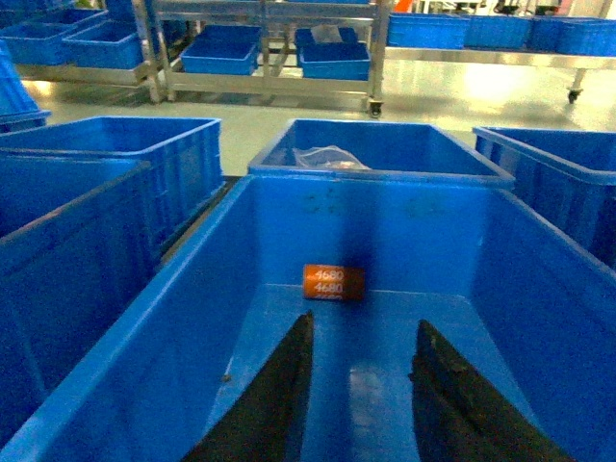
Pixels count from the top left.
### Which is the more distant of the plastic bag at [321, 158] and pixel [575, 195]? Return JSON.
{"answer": "plastic bag at [321, 158]"}

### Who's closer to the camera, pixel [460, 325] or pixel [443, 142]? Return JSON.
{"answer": "pixel [460, 325]"}

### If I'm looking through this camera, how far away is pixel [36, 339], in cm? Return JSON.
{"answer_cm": 32.7}

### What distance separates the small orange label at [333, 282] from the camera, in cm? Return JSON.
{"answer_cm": 49.6}

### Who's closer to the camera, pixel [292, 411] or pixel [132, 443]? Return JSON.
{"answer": "pixel [292, 411]"}

